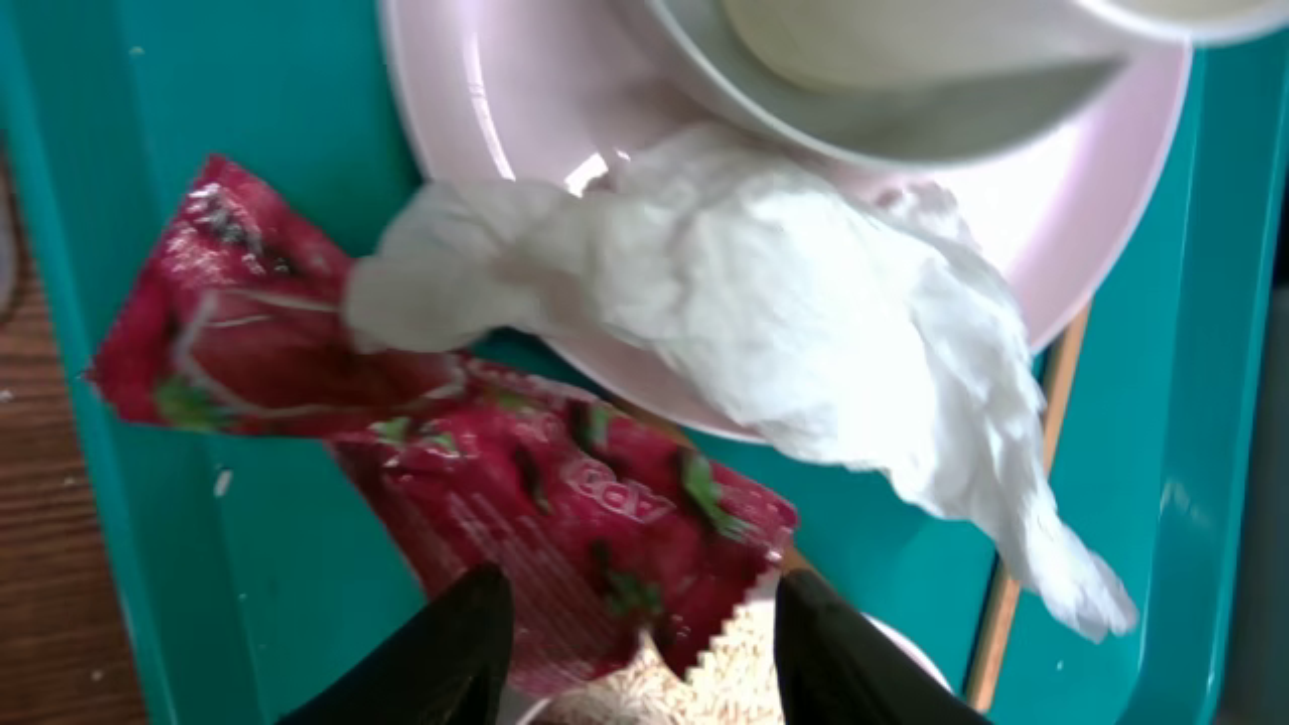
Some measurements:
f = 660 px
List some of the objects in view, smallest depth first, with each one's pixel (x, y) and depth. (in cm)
- crumpled white tissue: [828, 327], 11.6 cm
- red candy wrapper: [605, 530], 11.9 cm
- white bowl: [953, 123], 13.6 cm
- pink plate: [488, 89], 13.7 cm
- teal tray: [250, 574], 15.3 cm
- wooden chopstick: [1004, 593], 19.9 cm

